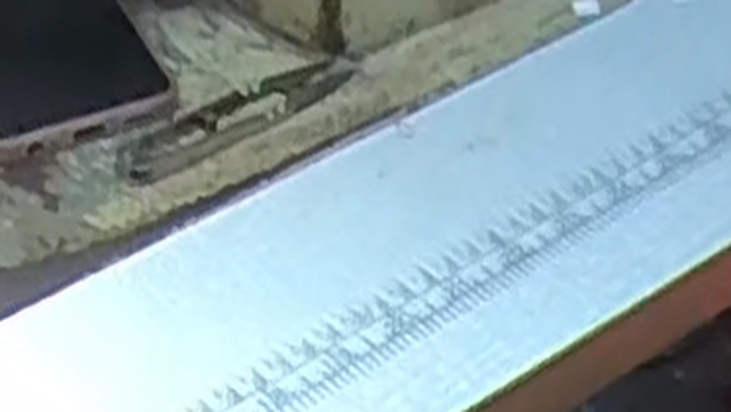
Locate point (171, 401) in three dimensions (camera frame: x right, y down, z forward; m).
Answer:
(-0.058, 0.058, 0.418)

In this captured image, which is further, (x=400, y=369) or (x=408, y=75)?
(x=408, y=75)

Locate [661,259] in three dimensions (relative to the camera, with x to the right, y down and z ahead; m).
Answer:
(0.095, 0.018, 0.470)

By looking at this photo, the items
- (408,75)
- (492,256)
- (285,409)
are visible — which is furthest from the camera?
(408,75)

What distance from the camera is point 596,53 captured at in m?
0.537

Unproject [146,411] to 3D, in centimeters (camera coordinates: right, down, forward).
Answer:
(-6.5, 6.1, 41.4)

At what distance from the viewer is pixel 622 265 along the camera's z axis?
471 millimetres

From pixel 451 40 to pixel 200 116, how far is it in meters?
0.105

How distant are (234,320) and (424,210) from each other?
0.083m

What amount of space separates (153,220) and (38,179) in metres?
0.047

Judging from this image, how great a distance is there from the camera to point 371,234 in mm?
472

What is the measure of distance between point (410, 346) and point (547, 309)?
46 millimetres

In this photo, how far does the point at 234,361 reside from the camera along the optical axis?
42.8cm

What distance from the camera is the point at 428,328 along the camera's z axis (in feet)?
1.464

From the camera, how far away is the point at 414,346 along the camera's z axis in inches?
17.37

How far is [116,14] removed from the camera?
543 millimetres

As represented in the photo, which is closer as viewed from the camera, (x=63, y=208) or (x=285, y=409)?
(x=285, y=409)

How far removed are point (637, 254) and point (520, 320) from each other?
0.052 meters

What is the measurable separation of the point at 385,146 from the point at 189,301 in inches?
4.02

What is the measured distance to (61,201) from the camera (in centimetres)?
48.2

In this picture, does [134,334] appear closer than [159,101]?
Yes

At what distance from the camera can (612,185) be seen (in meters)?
0.496

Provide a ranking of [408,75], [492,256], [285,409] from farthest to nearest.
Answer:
[408,75] > [492,256] > [285,409]
